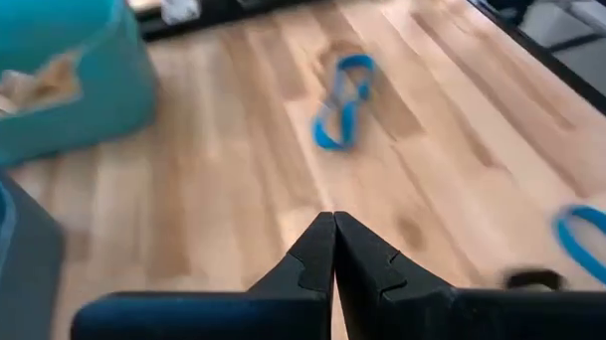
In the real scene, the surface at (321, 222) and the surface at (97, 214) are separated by 31.5 cm, point to point.
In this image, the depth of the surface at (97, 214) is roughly 32.5 cm.
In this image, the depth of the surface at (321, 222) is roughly 9.6 cm.
